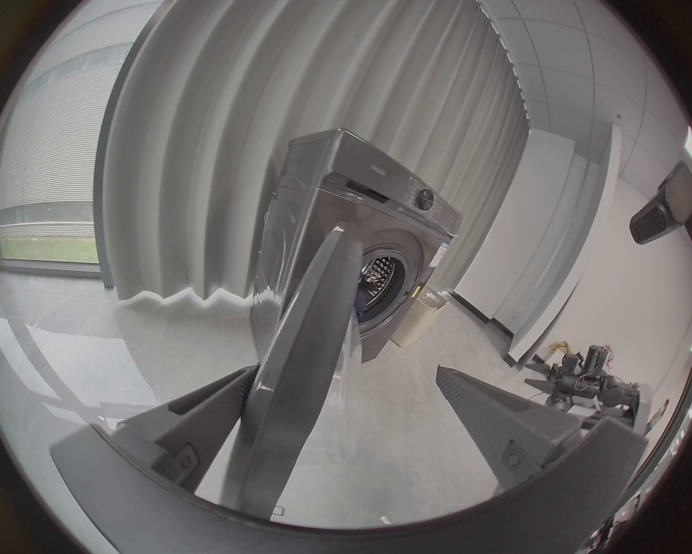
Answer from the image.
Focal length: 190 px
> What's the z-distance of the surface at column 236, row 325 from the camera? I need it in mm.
806mm
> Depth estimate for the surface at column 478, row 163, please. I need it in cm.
130.3cm
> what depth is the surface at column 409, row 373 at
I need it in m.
0.961m
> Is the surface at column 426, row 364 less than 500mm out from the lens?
no
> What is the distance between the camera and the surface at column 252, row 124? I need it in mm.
564mm
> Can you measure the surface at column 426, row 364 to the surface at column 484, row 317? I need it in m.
1.934m
